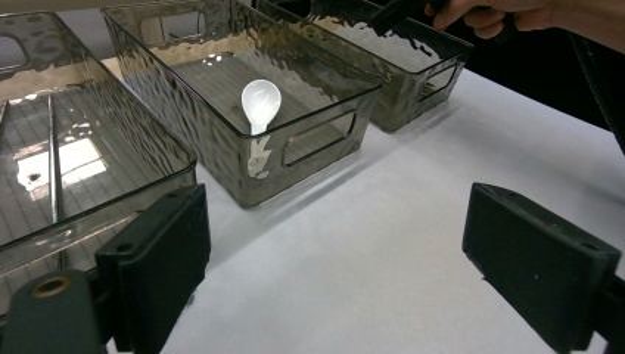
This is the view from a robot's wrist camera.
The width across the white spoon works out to 4.1 centimeters.
